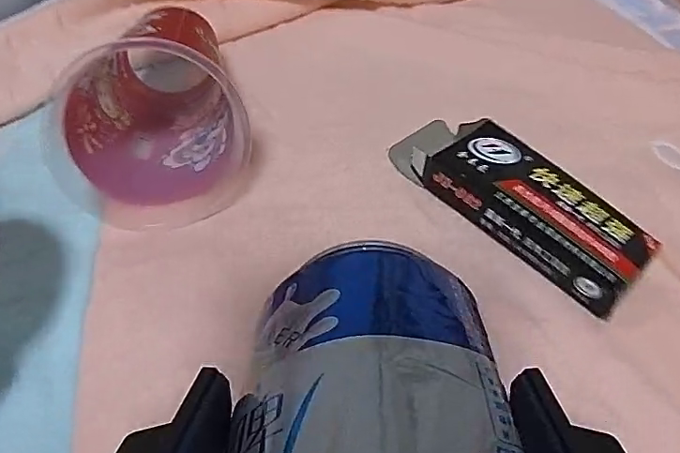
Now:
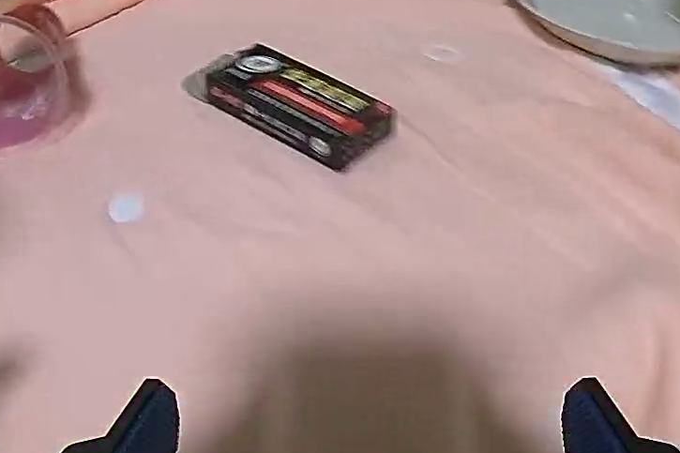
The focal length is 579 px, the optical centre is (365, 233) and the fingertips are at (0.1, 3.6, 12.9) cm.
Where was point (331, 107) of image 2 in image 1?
[597, 235]
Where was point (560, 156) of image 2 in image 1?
out of view
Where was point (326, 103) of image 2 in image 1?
[591, 229]
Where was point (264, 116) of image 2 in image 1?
[512, 230]
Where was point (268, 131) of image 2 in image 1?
[515, 250]
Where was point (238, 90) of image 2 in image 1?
[477, 187]
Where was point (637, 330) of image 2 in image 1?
out of view
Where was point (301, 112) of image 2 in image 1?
[564, 236]
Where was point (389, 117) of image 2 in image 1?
[653, 254]
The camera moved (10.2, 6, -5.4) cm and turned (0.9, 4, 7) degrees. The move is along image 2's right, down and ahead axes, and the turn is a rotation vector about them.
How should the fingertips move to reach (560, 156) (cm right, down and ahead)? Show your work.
In image 1: out of view, so can't triangulate
Estimated depth ≈ 29.6 cm
Right of the camera ≈ 10.4 cm
Down from the camera ≈ -4.2 cm
Offset = (right, down, depth) - fingertips = (10.4, -4.2, 29.6) - (0.1, 3.6, 12.9) = (10.3, -7.8, 16.7) cm
Would closing now pinch that exact spot? no
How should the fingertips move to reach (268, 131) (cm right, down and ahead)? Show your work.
In image 1: (515, 250)
Lens distortion: small
With the camera's turn undone = (515, 250) rotated by (-0.9, -4, -7) degrees = (474, 243)
Disparity in x = 474 - 268 = 206 px
Pixels from centre = 474 - 365 = 109 px
Depth = (focal length · move right - pixels from centre · move ahead) / disparity = (579 · 10.2 - 109 · (-5.4)) / 206 = (5905.8 - (-588.6)) / 206 = 6494.4 / 206 = 31.5 cm
Right of the camera ≈ -5.4 cm
Down from the camera ≈ -5.7 cm
Offset = (right, down, depth) - fingertips = (-5.4, -5.7, 31.5) - (0.1, 3.6, 12.9) = (-5.5, -9.3, 18.6) cm
Would closing now pinch that exact spot? no
